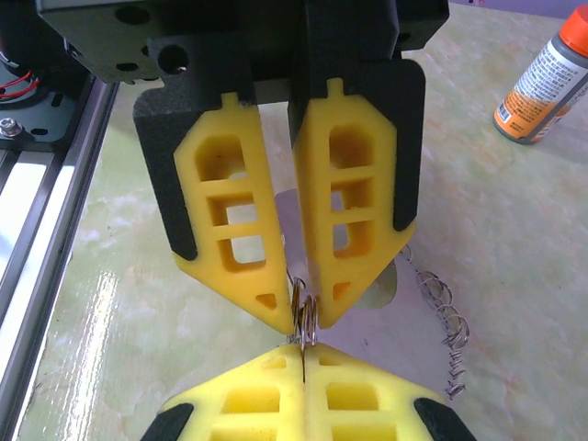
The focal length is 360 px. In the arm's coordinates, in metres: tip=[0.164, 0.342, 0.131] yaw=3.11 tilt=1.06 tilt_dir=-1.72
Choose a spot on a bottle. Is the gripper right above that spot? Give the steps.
Bottle: at (554, 82)
Where the gripper would land: (261, 418)
Error right in the picture ≈ 0.232 m
Error up in the picture ≈ 0.243 m
Picture right, in the arm's axes = (cos(yaw), sin(yaw)) = (cos(3.11), sin(3.11)) = (-1.000, 0.032)
Picture up, in the arm's axes = (-sin(yaw), cos(yaw)) = (-0.032, -1.000)
Move = error right * picture right + error up * picture up = 0.232 * (-1.000, 0.032) + 0.243 * (-0.032, -1.000) = (-0.240, -0.236) m
Target = tip + move = (0.164, 0.342) + (-0.240, -0.236) = (-0.076, 0.106) m
Distance to move = sqrt((-0.240)^2 + (-0.236)^2) = 0.337 m
Lined up (within 0.02 m)? 0.337 >= 0.02, so no
